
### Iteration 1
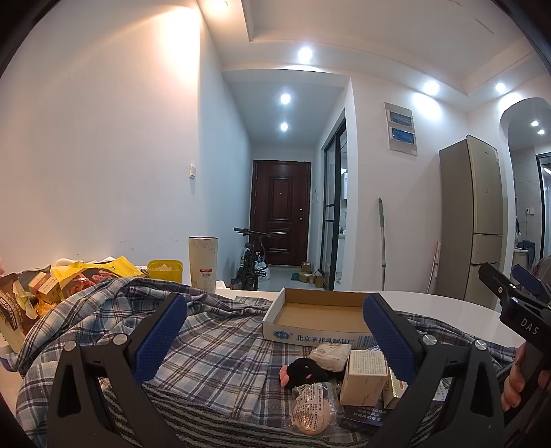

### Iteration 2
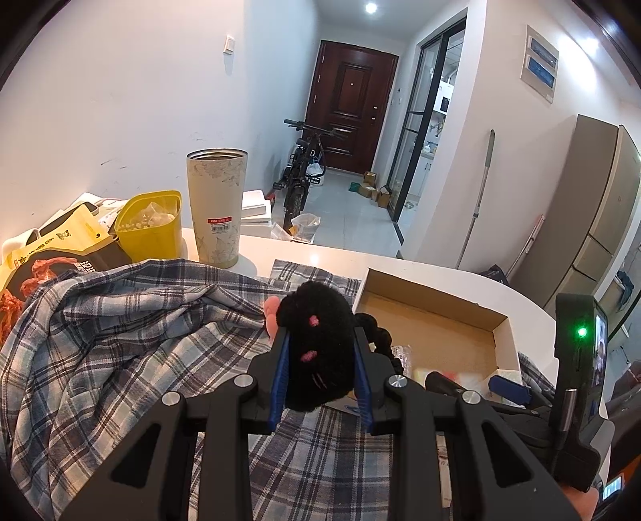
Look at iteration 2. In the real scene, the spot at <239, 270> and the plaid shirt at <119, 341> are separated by 20.6 centimeters, point to point.
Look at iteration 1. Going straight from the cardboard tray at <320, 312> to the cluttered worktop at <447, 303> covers 44.1 centimeters.
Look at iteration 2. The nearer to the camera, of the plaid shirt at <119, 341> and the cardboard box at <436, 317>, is the plaid shirt.
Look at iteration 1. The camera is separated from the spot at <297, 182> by 426.9 centimeters.
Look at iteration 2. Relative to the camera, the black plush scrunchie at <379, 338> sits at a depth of 16.5 centimeters.
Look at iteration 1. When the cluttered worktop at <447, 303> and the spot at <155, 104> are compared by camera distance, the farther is the spot at <155, 104>.
